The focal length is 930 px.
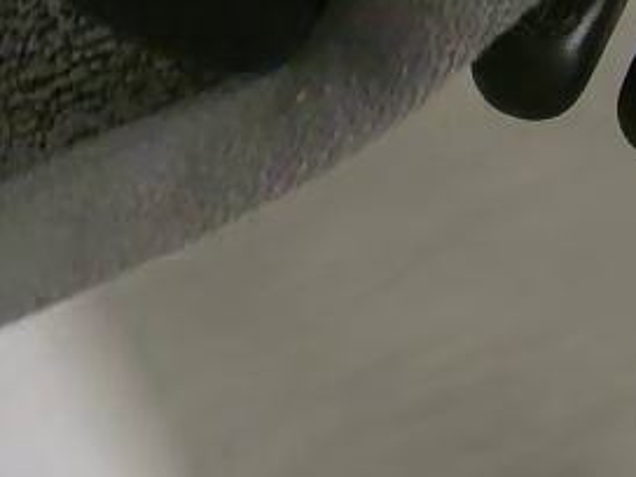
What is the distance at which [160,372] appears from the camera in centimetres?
67.7

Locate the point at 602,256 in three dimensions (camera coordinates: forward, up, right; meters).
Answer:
(0.608, -0.012, 0.191)

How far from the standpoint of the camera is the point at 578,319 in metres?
0.624

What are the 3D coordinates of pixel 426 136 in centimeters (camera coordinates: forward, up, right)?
(60.0, 6.7, 7.2)

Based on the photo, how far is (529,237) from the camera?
0.611 m

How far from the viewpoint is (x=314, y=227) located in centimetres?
63.0

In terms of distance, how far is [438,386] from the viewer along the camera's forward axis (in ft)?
2.141

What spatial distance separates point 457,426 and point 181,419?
197mm

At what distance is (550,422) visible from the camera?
0.649m

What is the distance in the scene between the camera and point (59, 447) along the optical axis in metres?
0.625

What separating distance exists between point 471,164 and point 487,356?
0.136 metres

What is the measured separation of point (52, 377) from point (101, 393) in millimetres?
50

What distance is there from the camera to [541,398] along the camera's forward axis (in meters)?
0.645

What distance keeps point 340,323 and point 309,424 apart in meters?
0.080

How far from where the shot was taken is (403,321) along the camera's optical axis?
64.2 cm

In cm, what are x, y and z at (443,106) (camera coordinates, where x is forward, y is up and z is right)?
(59.2, 8.6, 8.2)

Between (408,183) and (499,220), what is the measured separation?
0.066 m

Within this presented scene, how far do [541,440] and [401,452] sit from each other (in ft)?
0.326
